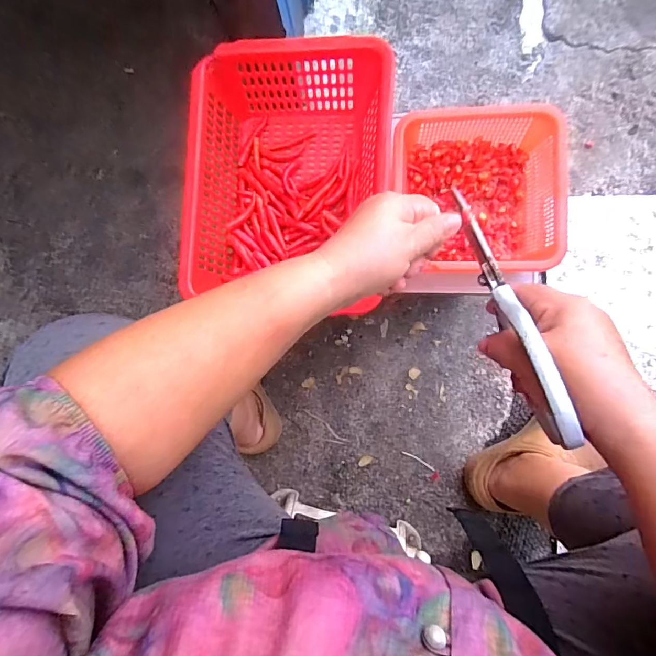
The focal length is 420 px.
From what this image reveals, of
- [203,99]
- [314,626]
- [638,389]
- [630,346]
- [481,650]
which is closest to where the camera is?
[314,626]

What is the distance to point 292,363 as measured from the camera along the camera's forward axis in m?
0.739

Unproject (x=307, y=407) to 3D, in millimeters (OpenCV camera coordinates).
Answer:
(-37, 138, 728)

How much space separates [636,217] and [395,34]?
20.31 inches

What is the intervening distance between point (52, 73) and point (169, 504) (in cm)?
92.0

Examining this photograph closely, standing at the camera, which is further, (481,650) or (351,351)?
(351,351)

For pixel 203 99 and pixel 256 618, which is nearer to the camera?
pixel 256 618

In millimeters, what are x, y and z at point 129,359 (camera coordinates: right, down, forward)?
(-113, 18, 231)

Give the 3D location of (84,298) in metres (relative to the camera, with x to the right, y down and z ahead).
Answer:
(-0.456, -0.055, 0.760)

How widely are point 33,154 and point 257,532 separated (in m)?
0.842

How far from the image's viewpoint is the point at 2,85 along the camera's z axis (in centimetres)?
80.8

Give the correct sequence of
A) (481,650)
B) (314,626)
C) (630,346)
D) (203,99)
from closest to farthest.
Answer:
(314,626) → (481,650) → (203,99) → (630,346)

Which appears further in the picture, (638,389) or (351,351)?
(351,351)

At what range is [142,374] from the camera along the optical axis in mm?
229

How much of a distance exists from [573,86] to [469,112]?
0.420 meters

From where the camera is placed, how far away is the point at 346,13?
721mm

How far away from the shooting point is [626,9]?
29.01 inches

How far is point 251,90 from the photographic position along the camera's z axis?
1.624 ft

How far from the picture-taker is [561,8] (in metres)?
0.743

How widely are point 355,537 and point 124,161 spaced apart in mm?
763

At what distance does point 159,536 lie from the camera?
12.16 inches

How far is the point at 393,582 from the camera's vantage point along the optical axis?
222mm

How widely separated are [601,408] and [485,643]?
0.136 m
